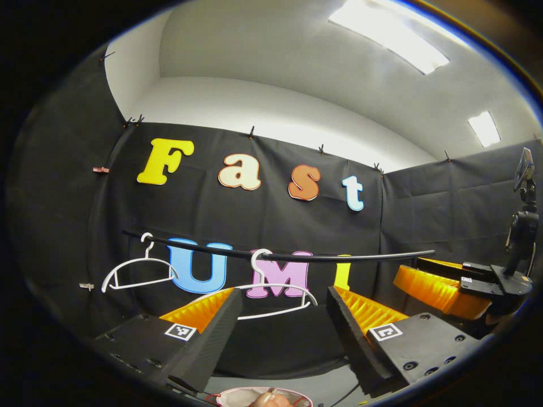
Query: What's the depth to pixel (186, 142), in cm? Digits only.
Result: 94.4
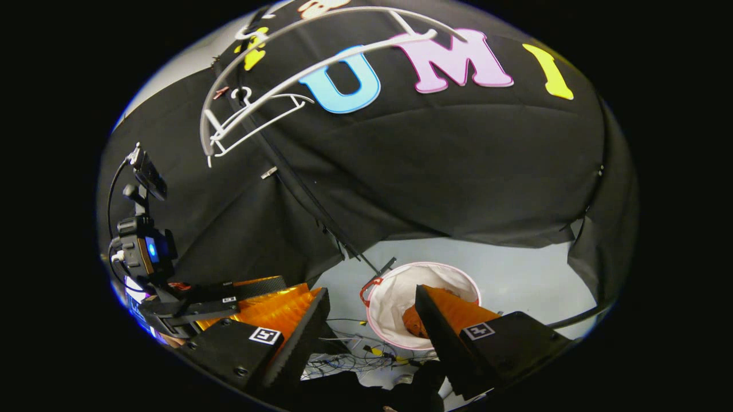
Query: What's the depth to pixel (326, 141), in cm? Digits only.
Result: 76.2
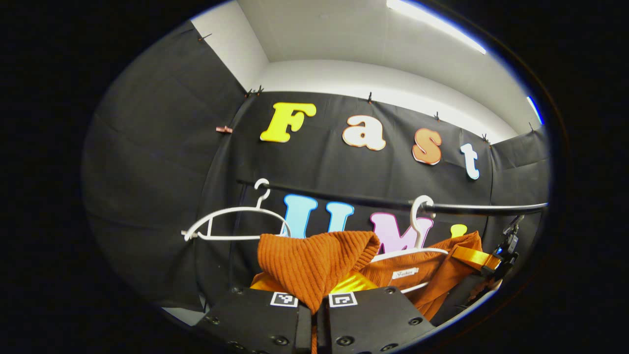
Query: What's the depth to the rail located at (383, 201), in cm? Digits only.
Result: 23.2
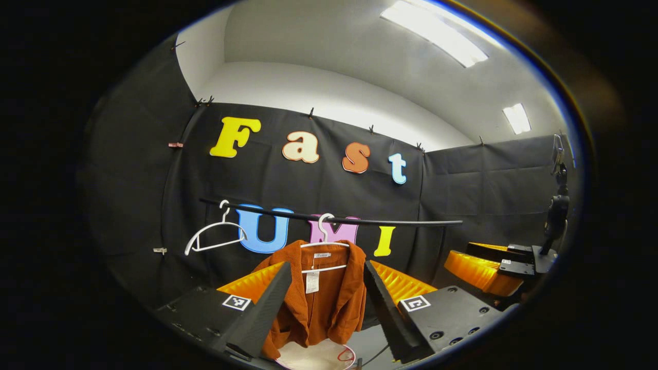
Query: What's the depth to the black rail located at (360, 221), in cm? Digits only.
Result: 43.2
